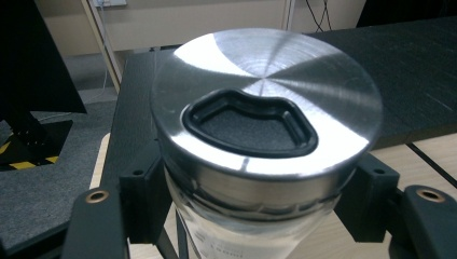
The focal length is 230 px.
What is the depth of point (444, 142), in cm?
50.5
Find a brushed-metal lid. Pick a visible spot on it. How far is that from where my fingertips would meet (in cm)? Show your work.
Where the fingertips would meet: at (248, 145), depth ≈ 11.4 cm
Brushed-metal lid: at (266, 101), depth ≈ 6.5 cm
Ahead = object depth − fingertip depth = 6.5 − 11.4 = -4.9 cm
Right of the fingertips ≈ 0.1 cm
Down from the fingertips ≈ -1.5 cm
Distance = √(ahead² + right² + down²) = √((-4.9)² + 0.1² + (-1.5)²) = 5.1 cm
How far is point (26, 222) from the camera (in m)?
0.932
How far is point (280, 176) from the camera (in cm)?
5.1
